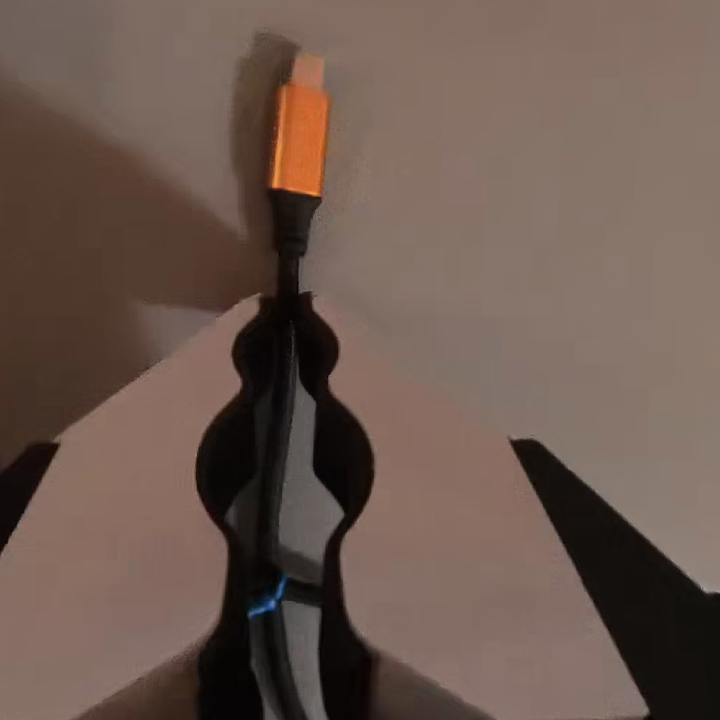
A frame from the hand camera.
I want to know how far the spot at pixel <282, 488> is from the spot at pixel <562, 371>. [inches] Leave out the unit. 2.8
How much distance separates the camera from the spot at pixel <221, 127>? [inches] Leave out the unit. 5.9
Does the spot at pixel <265, 280> lie farther from the camera than the spot at pixel <562, 371>? Write 1 for yes and 0 for no. 0
What's the range from the camera to the spot at pixel <562, 188>? [inches] Leave out the unit. 7.1
distance camera the spot at pixel <282, 488>
[inches] Leave out the unit. 6.2
How far into the scene is the spot at pixel <556, 516>, counting from the camera? [inches] Leave out the unit. 3.4
